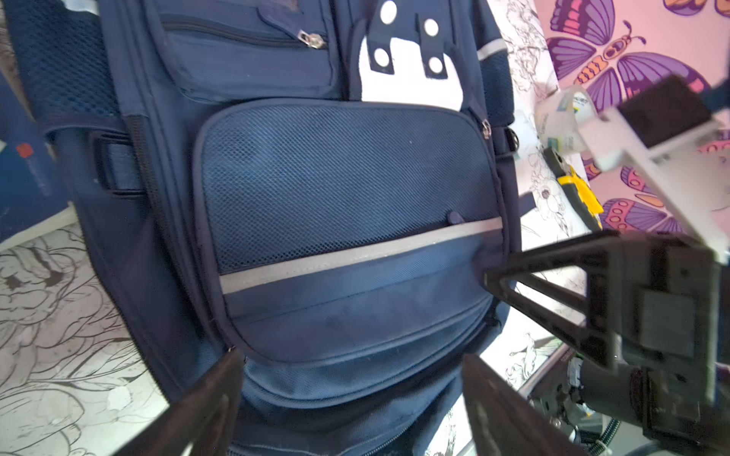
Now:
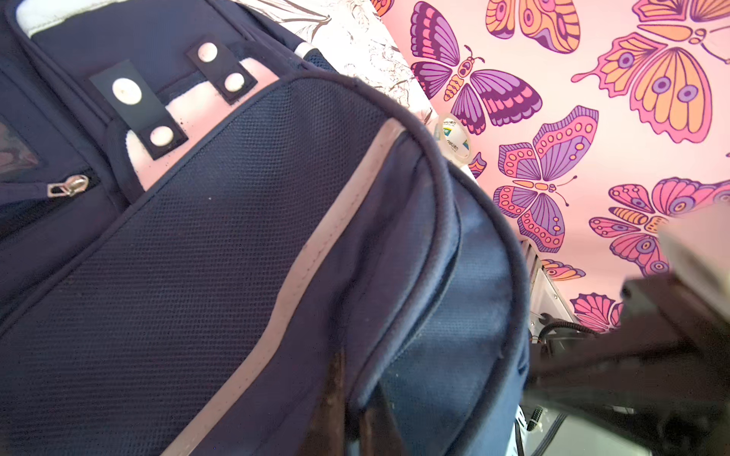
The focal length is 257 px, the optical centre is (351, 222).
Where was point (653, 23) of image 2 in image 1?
out of view
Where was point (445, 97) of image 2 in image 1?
[575, 81]
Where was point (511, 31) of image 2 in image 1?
[699, 6]
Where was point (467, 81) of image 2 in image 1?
[612, 65]
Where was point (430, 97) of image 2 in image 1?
[558, 78]
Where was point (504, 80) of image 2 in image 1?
[666, 68]
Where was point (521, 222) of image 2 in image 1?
hidden
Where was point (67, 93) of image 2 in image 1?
out of view
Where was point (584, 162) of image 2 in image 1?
out of view
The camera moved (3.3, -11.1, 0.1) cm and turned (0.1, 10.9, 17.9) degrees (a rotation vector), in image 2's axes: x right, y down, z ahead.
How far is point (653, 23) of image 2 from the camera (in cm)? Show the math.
Same point in image 1: out of view, so can't triangulate
Depth by eye ≈ 37.4 cm
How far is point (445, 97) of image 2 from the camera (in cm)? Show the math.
Same point in image 1: (575, 81)
Lens distortion: small, but non-square pixels can throw off triangulation
Depth by eye ≈ 59.6 cm
